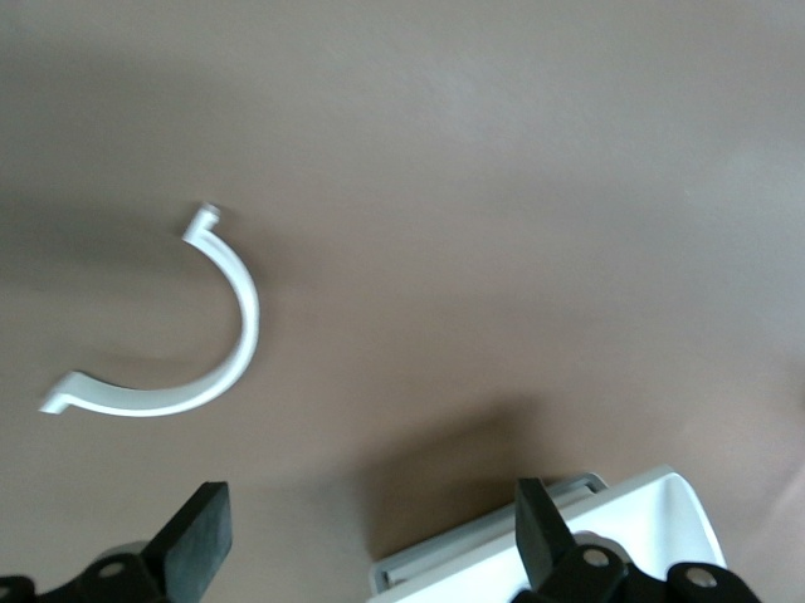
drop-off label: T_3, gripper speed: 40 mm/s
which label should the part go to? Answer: It should go to T_3.
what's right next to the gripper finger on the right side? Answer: A white container with a grey strip along its edge is right next to it, partly cut off by the frame.
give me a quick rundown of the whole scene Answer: A plain greyish-brown surface holds a white C-shaped piece on the left and part of a white container at the lower right. Two black gripper fingers come in from the bottom edge. The rest of the surface is empty apart from soft shadows.
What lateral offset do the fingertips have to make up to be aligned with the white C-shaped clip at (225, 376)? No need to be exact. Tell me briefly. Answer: Estimate: 13 cm left.
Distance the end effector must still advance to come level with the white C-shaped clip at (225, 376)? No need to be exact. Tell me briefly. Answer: 22 cm from the fingertips.
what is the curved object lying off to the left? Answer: It's a white C-shaped piece that looks like an open ring or clip.
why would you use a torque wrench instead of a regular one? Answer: It lets you tighten a fastener to a set torque so you don't over- or under-tighten it.
